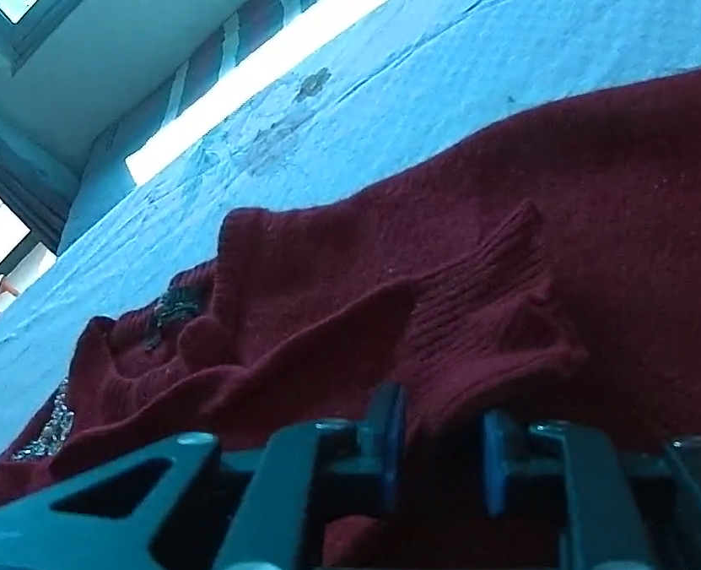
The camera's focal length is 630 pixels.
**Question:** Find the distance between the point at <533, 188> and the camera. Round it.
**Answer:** 0.2 meters

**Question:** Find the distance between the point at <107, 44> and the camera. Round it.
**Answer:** 1.7 meters

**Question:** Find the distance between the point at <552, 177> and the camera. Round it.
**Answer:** 0.2 meters

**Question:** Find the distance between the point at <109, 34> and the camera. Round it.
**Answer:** 1.7 meters

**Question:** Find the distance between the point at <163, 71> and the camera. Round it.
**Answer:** 1.8 meters

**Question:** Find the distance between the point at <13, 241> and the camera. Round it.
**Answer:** 3.3 meters

